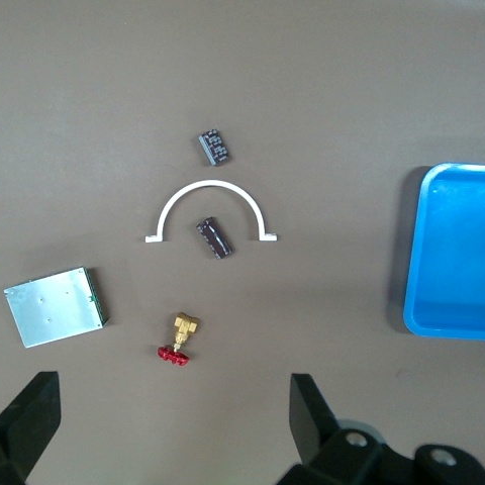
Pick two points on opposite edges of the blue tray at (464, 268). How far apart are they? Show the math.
Physical span ~ 26.3 cm
Edge pixels: (460, 338), (471, 164)
Span in pixels = sqrt((471 - 460)**2 + (338 - 164)**2) = 174 px
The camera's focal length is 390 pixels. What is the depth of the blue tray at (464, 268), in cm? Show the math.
Depth = focal length * physical span / span in pixels = 390 * 26.3 / 174 = 58.9 cm
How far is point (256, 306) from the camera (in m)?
0.630
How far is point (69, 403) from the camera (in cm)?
66.0
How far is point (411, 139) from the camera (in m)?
0.588
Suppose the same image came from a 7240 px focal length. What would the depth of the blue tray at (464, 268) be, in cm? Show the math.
Depth = focal length * physical span / span in pixels = 7240 * 26.3 / 174 = 1094.3 cm
